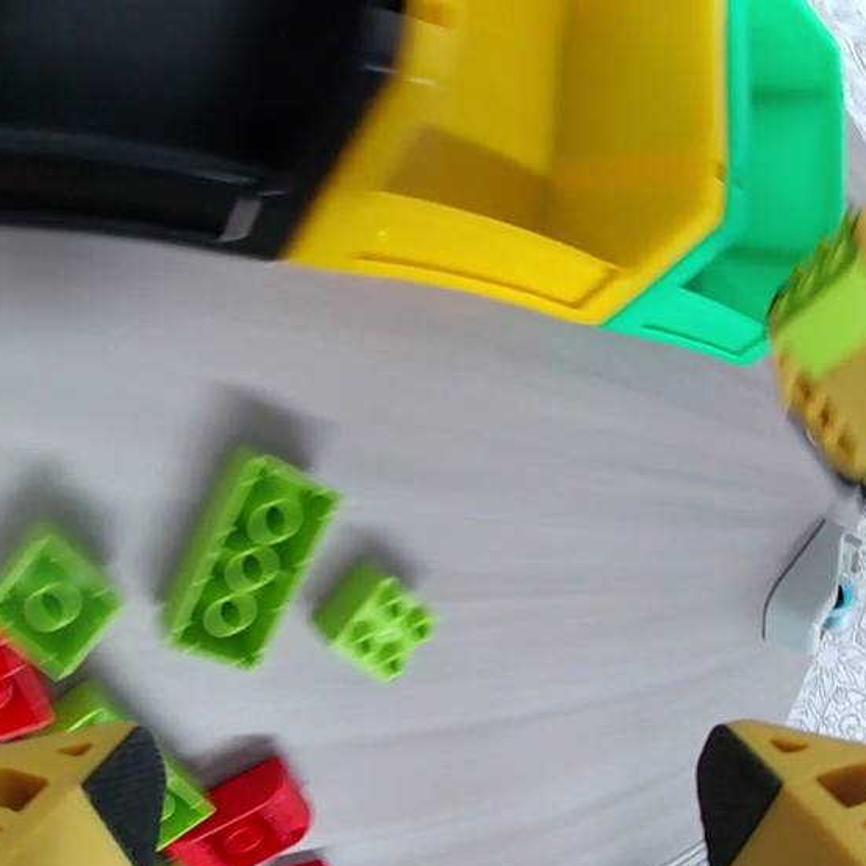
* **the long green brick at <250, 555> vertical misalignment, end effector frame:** 1.2 inches down
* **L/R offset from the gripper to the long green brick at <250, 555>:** 2.0 inches left
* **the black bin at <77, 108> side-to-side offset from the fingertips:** 3.7 inches left
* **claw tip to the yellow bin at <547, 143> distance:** 9.0 inches
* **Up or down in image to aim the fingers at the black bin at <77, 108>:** Up
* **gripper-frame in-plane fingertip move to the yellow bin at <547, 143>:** 2.1 inches right and 3.5 inches up
